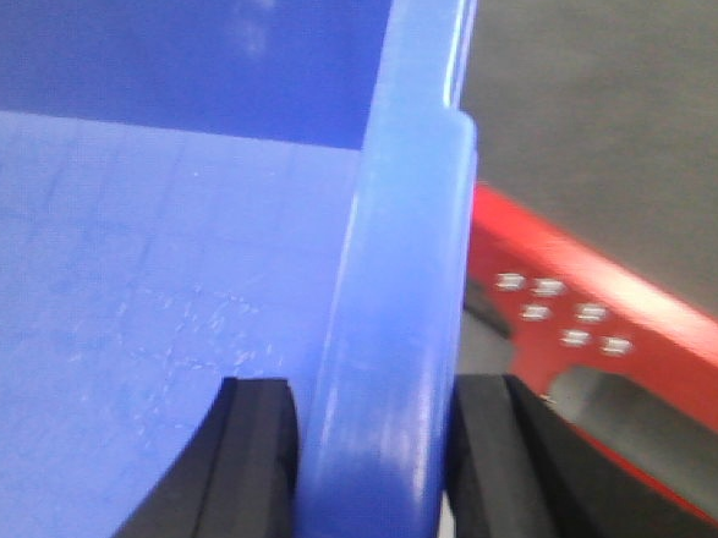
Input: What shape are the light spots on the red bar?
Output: They look like small rounded ovals.
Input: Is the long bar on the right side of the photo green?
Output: No, it is red.
Input: Camera-to-point at 387,264 range, in mm? Leave out the unit.
Output: 105
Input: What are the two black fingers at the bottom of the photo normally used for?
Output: They are used for gripping and holding objects.
